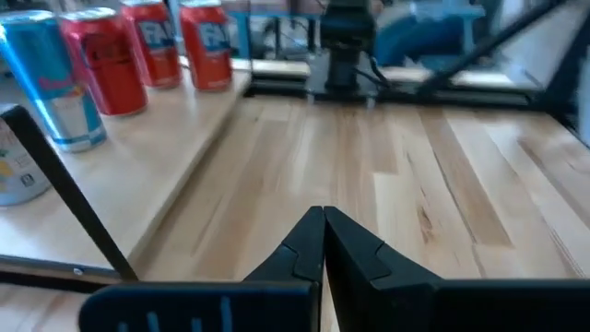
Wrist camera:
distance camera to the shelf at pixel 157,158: 33.0 cm
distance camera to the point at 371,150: 42.1 cm
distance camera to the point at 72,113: 31.1 cm
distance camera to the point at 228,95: 45.7 cm
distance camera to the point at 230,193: 35.0 cm
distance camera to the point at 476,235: 30.3 cm
